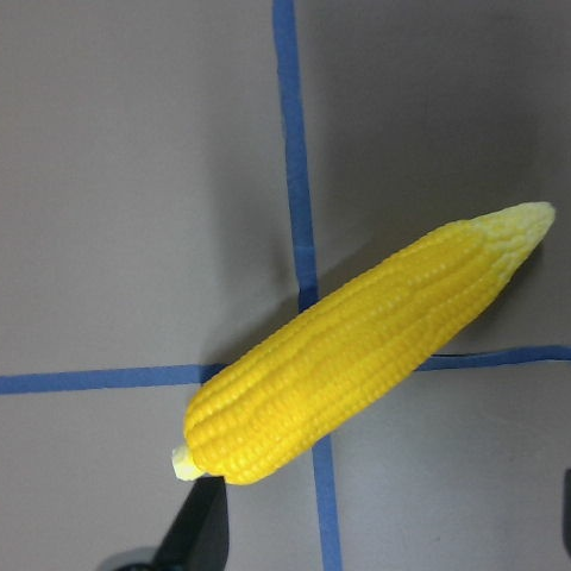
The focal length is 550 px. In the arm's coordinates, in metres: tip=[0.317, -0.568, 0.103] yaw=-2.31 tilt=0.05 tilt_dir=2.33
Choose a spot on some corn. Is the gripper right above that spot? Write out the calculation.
Corn: pixel (362, 339)
Where the gripper would land: (379, 398)
Offset right in the image ≈ -0.007 m
Offset up in the image ≈ 0.026 m
Image right, in the arm's axes = (cos(yaw), sin(yaw)) = (cos(-2.31), sin(-2.31)) = (-0.674, -0.739)
Image up, in the arm's axes = (-sin(yaw), cos(yaw)) = (0.739, -0.674)
Move = offset right · image right + offset up · image up = -0.007 · (-0.674, -0.739) + 0.026 · (0.739, -0.674) = (0.024, -0.012) m
New position = tip + move = (0.317, -0.568) + (0.024, -0.012) = (0.341, -0.580) m
Distance to move = √(0.024² + (-0.012)²) = 0.027 m
Lined up (within 0.02 m)? 0.027 ≥ 0.02, so no
